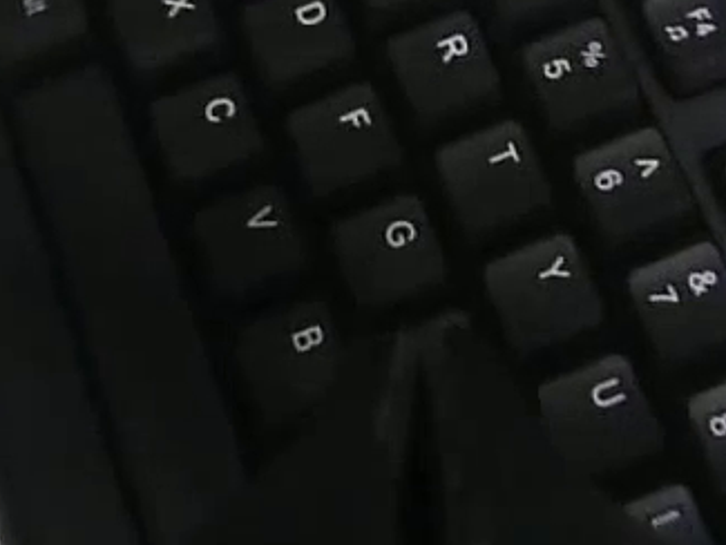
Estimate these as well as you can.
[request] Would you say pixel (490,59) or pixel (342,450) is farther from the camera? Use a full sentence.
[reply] Between pixel (490,59) and pixel (342,450), the greater distance from the camera belongs to pixel (490,59).
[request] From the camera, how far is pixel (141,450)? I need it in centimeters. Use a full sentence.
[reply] The distance from the camera to pixel (141,450) is 16.5 cm.
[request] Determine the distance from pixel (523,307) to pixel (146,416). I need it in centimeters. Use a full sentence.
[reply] In the real scene, pixel (523,307) and pixel (146,416) are separated by 5.7 cm, point to point.
